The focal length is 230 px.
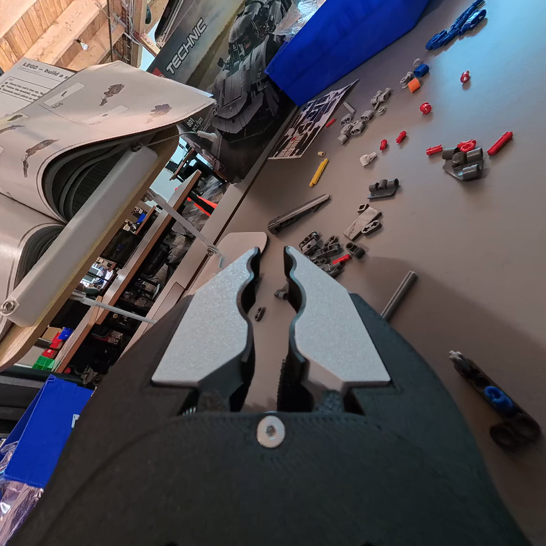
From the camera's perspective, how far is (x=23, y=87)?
31.8 centimetres

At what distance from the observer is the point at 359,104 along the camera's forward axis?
324mm

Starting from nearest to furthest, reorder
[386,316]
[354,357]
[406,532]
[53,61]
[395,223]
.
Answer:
[406,532]
[354,357]
[386,316]
[395,223]
[53,61]

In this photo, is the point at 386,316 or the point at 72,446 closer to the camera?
the point at 72,446

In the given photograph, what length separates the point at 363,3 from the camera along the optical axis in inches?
12.47

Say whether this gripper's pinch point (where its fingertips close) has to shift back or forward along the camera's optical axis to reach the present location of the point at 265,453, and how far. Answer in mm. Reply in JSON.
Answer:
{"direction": "back", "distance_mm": 106}

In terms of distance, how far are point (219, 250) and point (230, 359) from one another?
1.086ft

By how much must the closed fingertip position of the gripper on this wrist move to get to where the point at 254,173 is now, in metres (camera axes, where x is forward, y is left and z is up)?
(0.375, 0.042, 0.214)

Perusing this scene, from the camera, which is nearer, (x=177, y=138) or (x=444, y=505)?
(x=444, y=505)

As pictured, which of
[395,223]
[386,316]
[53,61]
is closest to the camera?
[386,316]

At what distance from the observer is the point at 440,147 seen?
177mm

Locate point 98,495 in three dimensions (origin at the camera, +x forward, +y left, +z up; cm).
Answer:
(4.1, 3.1, -4.0)

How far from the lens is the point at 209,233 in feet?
1.766

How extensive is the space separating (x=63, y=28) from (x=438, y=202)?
22.120 feet

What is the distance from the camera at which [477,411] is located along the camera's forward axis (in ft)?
0.320

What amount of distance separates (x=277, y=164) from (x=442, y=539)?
48.3 cm

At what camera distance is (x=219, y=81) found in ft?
1.588

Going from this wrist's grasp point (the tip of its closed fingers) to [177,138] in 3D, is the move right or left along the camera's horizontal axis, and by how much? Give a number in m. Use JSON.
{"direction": "left", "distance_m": 0.118}

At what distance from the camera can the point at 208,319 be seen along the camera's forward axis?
82 millimetres

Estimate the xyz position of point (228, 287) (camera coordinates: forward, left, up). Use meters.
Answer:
(0.098, 0.019, -0.006)

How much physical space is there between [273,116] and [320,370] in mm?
638

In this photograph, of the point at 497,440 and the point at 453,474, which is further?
the point at 497,440

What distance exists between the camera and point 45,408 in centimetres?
37.1

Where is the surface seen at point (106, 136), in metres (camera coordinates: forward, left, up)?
(0.223, 0.162, 0.133)

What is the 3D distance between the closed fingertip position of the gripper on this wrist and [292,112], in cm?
55.6

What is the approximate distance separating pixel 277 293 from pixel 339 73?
0.452m

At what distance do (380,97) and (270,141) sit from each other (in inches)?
13.52
